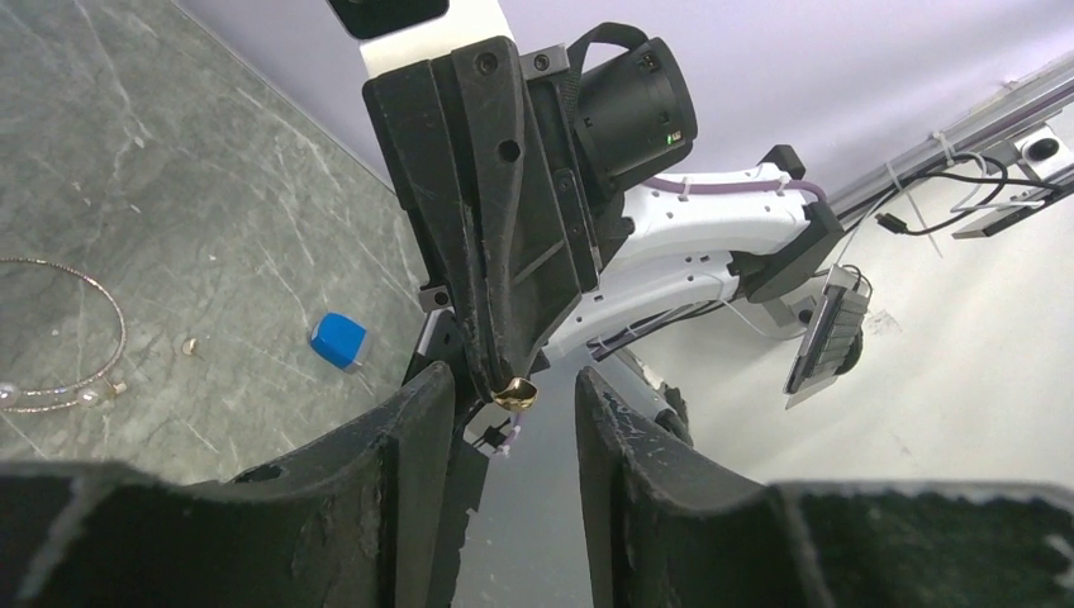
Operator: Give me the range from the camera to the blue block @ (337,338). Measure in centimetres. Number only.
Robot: 51.0
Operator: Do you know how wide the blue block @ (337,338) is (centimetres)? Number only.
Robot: 4.8
